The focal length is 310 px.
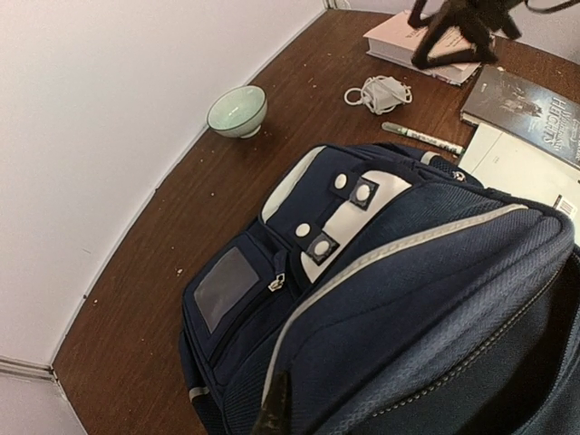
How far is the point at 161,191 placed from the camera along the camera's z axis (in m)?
0.545

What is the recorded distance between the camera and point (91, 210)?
0.475 m

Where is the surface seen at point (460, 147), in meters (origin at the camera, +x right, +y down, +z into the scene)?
(0.231, -0.113, 0.382)

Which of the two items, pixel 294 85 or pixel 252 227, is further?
pixel 294 85

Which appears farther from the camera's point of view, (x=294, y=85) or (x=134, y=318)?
(x=294, y=85)

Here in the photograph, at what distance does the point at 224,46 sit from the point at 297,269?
52.6cm

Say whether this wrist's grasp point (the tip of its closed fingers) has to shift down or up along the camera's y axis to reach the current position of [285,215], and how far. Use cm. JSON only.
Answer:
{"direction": "up", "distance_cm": 6.5}

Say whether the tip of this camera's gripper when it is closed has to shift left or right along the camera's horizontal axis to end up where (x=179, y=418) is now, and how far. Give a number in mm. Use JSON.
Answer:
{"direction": "left", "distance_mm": 163}

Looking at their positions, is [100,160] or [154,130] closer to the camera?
[100,160]

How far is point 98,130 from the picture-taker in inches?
16.90

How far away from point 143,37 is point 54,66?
16.4cm

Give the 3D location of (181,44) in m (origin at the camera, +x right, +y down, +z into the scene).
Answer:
(-0.219, -0.343, 0.478)

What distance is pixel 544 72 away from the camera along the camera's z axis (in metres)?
0.404

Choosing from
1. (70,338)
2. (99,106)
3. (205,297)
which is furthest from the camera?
(70,338)

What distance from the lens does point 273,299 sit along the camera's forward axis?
269 mm

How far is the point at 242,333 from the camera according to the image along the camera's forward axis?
265 mm

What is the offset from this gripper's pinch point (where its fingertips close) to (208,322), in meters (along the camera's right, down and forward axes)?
(-0.089, 0.041, 0.191)

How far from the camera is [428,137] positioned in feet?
1.335

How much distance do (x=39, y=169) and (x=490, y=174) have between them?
671 millimetres

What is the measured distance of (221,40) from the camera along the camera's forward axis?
53.9 cm

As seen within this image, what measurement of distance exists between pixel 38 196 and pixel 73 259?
146 mm

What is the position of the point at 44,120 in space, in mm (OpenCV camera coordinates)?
(-394, -167, 343)

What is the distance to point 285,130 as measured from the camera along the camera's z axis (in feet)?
1.679

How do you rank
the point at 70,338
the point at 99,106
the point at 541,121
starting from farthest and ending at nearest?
1. the point at 70,338
2. the point at 99,106
3. the point at 541,121

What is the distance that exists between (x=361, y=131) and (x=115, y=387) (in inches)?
22.65

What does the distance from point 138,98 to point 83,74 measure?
0.115m

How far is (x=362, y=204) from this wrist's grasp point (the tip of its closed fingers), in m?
0.179
